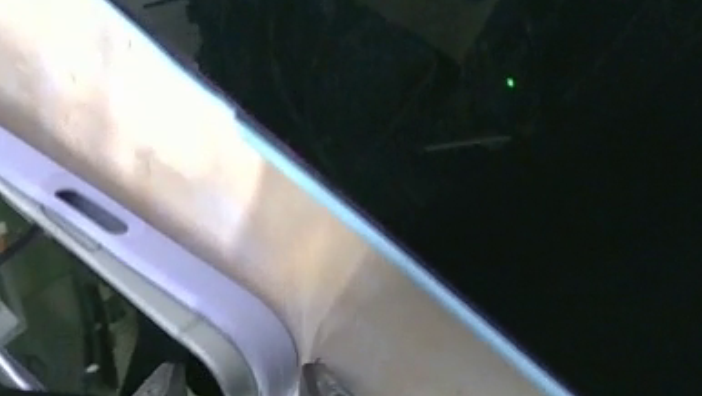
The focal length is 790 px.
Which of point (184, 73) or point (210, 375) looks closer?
point (184, 73)

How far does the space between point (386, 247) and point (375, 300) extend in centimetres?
2.3

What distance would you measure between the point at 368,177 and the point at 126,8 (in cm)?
5.0

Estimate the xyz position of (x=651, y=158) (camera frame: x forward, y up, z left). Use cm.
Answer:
(8.6, 0.4, -3.1)

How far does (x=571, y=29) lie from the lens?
87 mm

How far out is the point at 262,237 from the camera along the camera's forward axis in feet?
0.470

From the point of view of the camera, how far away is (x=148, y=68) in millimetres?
146

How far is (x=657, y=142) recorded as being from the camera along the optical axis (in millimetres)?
85

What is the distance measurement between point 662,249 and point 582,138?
0.048 ft

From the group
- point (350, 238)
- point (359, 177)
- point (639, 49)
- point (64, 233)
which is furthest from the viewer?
point (64, 233)

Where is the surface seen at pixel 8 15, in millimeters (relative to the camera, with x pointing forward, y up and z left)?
(167, 40, 74)

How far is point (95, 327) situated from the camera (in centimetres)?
16.9

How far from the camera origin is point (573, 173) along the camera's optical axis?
9.1 centimetres

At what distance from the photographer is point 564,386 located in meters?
0.101

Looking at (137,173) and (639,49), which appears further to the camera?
(137,173)

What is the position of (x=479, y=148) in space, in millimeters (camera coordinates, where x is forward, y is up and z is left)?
(97, 6, -15)

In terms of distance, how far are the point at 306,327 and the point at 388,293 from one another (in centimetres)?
2.2

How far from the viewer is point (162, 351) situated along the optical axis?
155mm

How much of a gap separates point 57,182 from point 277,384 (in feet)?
0.209

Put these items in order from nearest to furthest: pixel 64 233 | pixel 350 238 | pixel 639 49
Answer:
1. pixel 639 49
2. pixel 350 238
3. pixel 64 233

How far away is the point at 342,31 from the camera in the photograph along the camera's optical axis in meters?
0.103

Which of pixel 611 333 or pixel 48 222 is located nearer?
pixel 611 333

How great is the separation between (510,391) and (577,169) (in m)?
0.045
